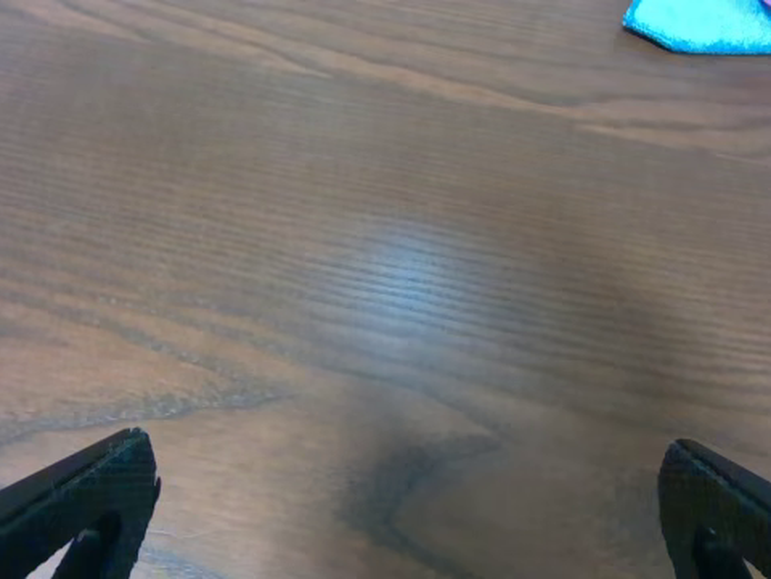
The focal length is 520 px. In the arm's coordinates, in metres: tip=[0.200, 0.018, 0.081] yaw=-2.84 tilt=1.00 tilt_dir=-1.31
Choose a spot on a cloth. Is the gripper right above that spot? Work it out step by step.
Cloth: at (709, 26)
Where the gripper would land: (385, 542)
Offset right in the image ≈ 0.194 m
Offset up in the image ≈ 0.295 m
Image right, in the arm's axes = (cos(yaw), sin(yaw)) = (cos(-2.84), sin(-2.84)) = (-0.955, -0.297)
Image up, in the arm's axes = (-sin(yaw), cos(yaw)) = (0.297, -0.955)
Move = offset right * image right + offset up * image up = 0.194 * (-0.955, -0.297) + 0.295 * (0.297, -0.955) = (-0.098, -0.339) m
Target = tip + move = (0.200, 0.018) + (-0.098, -0.339) = (0.102, -0.321) m
Length of the move = sqrt((-0.098)^2 + (-0.339)^2) = 0.353 m
Lined up (within 0.02 m)? 0.353 >= 0.02, so no
